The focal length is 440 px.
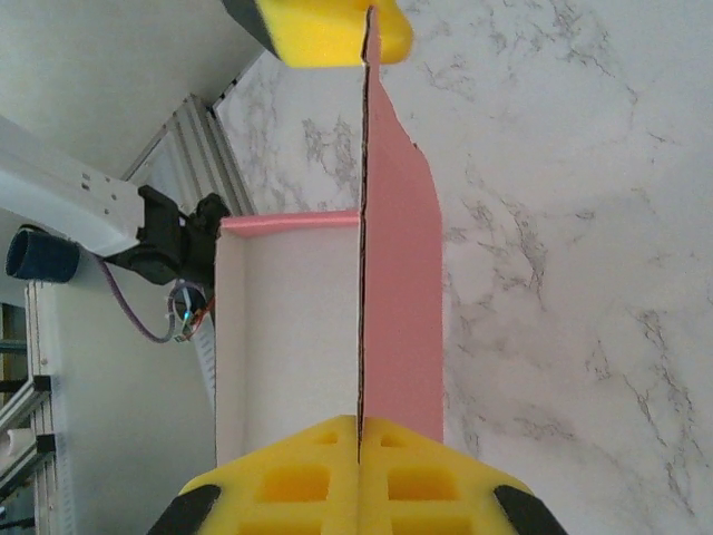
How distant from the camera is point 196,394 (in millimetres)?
545

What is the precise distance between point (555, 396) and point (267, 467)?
0.302 meters

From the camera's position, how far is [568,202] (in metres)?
0.340

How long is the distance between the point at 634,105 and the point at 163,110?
65.4 cm

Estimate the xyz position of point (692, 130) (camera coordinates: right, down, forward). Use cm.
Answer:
(23.5, -9.8, 30.3)

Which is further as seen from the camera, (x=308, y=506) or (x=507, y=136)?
(x=507, y=136)

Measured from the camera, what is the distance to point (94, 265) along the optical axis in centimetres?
76.9

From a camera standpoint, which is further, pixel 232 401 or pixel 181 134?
pixel 181 134

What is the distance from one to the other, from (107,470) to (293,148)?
525mm

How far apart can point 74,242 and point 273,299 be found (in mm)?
712

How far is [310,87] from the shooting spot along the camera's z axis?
1.767ft

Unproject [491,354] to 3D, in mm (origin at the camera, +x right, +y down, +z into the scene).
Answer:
(109, 67, 350)

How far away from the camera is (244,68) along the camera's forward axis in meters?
0.657

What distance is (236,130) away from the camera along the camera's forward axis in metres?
0.608

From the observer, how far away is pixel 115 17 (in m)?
0.567

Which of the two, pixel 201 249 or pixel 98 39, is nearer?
pixel 201 249

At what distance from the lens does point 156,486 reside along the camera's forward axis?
553 millimetres

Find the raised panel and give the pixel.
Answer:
(400, 280)
